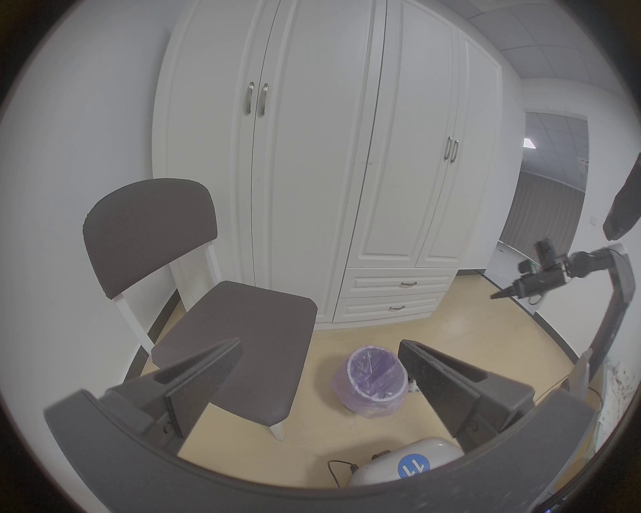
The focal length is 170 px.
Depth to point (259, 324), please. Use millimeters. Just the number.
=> 444
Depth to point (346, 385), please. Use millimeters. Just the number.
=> 513
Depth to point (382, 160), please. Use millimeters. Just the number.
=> 573
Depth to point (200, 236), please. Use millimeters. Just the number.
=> 453
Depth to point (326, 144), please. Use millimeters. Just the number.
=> 519
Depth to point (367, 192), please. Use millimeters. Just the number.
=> 626
